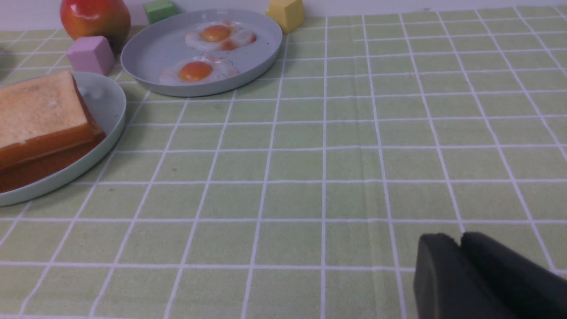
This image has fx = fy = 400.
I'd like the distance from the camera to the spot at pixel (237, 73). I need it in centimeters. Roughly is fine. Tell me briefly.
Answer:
Depth: 45 cm.
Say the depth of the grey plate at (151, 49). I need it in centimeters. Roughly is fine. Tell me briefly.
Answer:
50 cm from the camera.
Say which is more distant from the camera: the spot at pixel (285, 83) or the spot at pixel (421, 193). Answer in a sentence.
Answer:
I'd go with the spot at pixel (285, 83).
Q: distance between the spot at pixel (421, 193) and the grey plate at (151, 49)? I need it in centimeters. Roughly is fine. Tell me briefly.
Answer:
About 38 cm apart.
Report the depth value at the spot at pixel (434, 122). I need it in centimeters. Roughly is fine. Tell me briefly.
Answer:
Roughly 37 cm.
